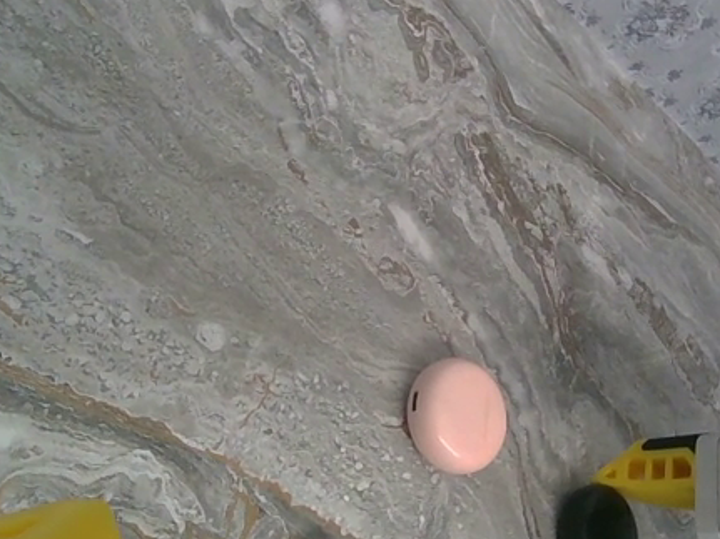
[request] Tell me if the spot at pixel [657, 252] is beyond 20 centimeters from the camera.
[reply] yes
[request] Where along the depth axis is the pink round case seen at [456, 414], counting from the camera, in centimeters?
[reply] 27.0
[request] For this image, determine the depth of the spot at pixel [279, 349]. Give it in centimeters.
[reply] 25.2
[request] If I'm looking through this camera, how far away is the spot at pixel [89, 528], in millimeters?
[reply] 89
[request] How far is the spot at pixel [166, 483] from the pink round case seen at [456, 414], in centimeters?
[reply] 11.7
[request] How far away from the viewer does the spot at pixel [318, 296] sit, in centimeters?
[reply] 26.9
